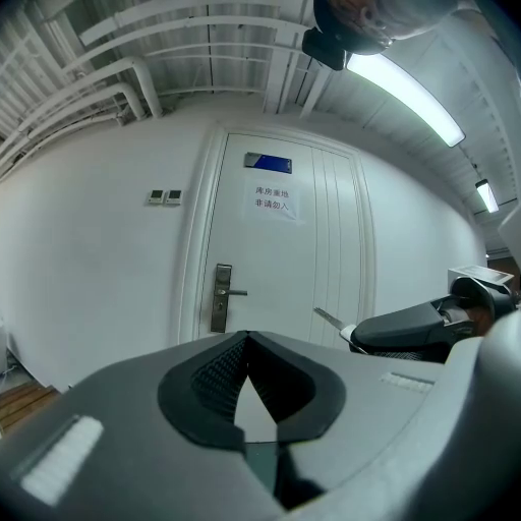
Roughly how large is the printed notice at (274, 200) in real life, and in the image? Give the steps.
Physical size ≈ 29.9 cm
Endpoints: (244, 198), (298, 203)
Apparent size = √((298 - 244)² + (203 - 198)²) = 54 px
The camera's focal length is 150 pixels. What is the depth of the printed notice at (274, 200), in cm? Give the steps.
Distance = focal length · physical size / apparent size = 150 · 29.9 / 54 = 83.1 cm
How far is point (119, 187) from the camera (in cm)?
74.0
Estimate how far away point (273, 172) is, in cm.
82.4
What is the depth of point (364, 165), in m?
0.91
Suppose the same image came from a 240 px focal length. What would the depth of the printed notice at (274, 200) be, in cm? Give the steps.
Distance = focal length · physical size / apparent size = 240 · 29.9 / 54 = 132.9 cm
